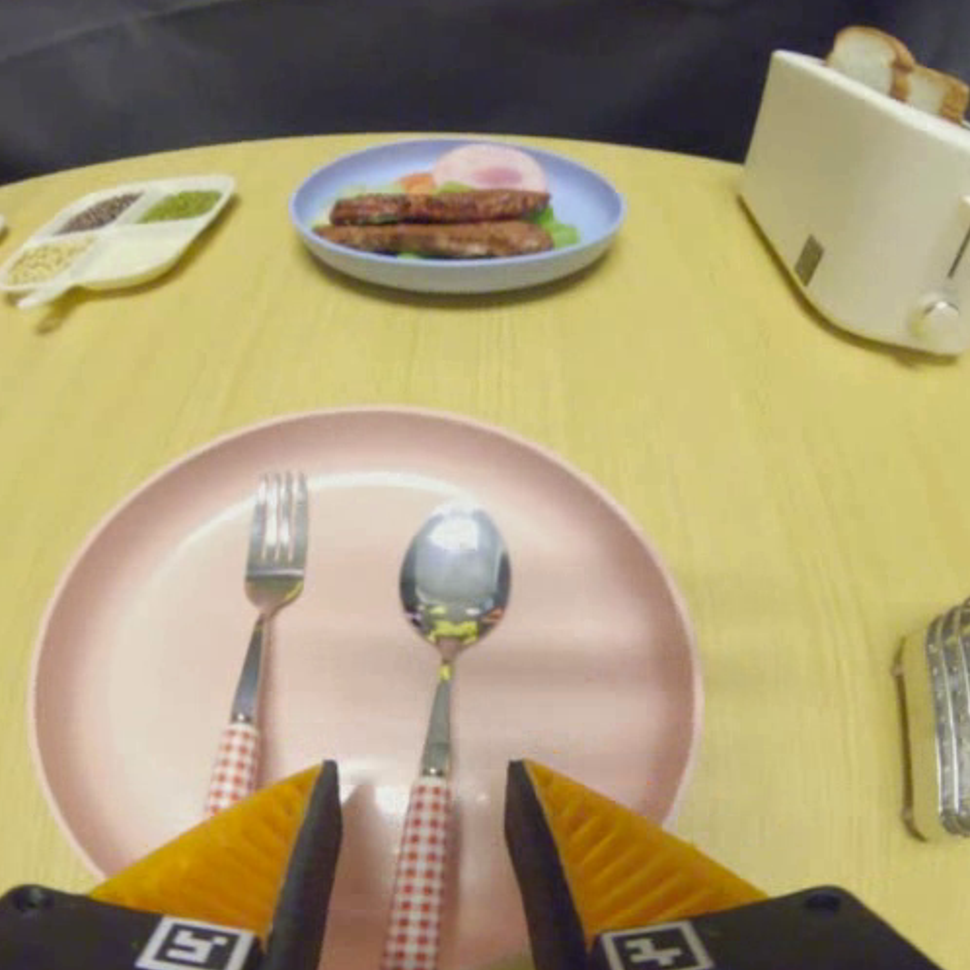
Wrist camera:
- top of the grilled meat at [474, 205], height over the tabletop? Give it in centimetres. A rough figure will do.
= 4
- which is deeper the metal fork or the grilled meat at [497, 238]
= grilled meat
